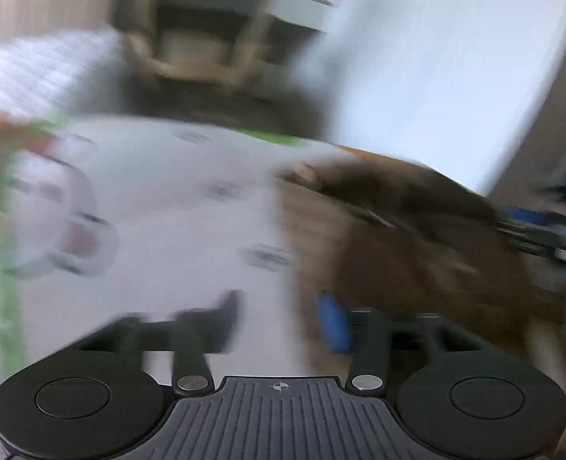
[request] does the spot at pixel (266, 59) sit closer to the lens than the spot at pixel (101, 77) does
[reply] No.
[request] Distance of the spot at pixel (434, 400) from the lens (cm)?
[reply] Approximately 5.0 cm.
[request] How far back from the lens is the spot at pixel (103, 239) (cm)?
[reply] Approximately 24.3 cm.
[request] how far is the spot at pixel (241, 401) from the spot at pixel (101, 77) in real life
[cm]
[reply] Approximately 93.6 cm.
